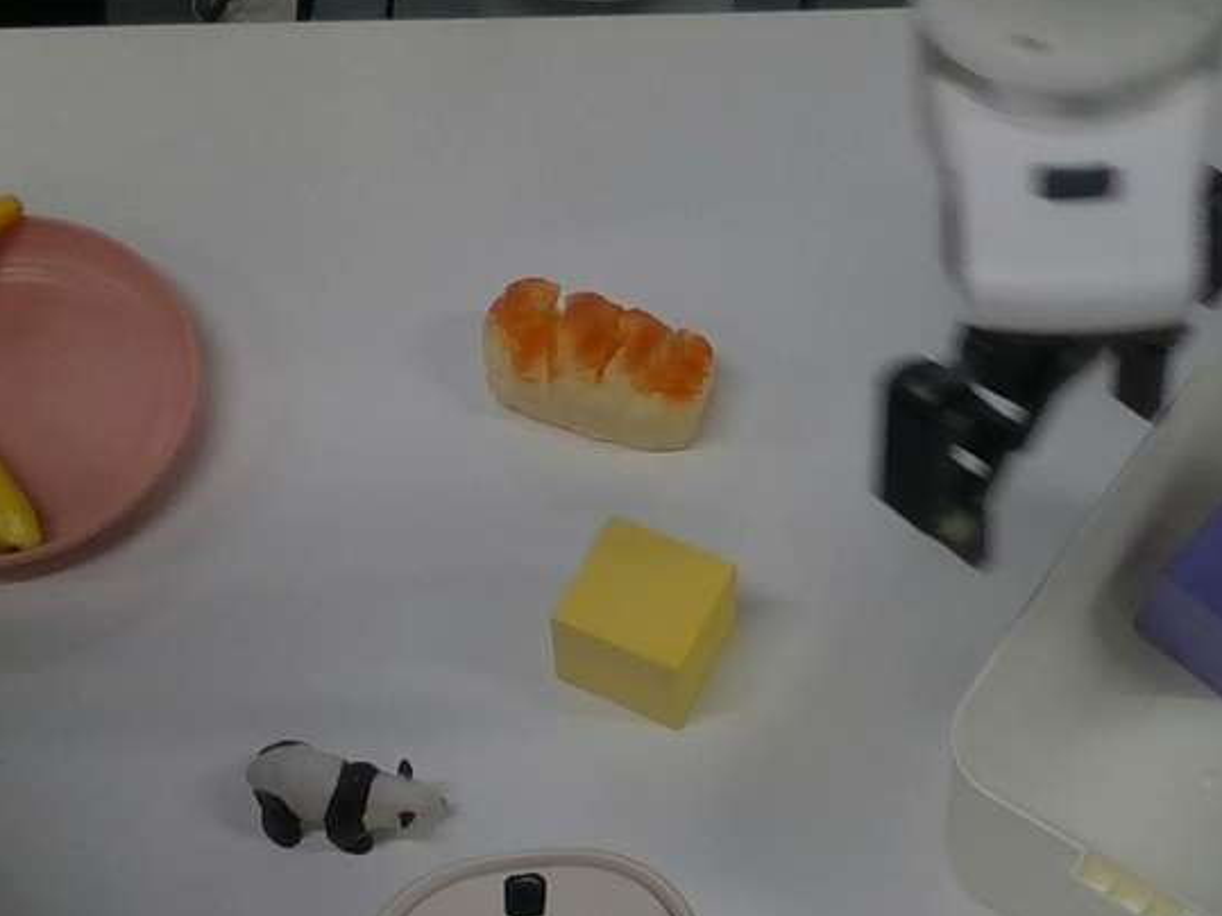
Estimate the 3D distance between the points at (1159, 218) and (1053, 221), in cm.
2.8
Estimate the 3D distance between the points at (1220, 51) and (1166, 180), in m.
0.04
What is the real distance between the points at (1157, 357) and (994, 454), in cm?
9.0
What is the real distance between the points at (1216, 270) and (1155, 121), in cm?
17.1
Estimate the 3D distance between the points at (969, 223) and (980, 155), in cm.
2.0
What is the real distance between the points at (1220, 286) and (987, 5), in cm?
21.5
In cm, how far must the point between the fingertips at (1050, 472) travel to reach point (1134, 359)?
5.0
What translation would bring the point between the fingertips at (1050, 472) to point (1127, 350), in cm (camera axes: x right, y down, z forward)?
2.6, -4.3, -1.1
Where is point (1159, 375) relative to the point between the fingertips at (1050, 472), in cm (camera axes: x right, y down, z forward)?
3.7, -3.3, -1.6
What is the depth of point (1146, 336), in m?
0.68
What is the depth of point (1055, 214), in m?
0.54
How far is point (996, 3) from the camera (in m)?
0.52
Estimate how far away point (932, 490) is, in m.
0.66
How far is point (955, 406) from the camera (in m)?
0.63
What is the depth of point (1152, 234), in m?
0.53
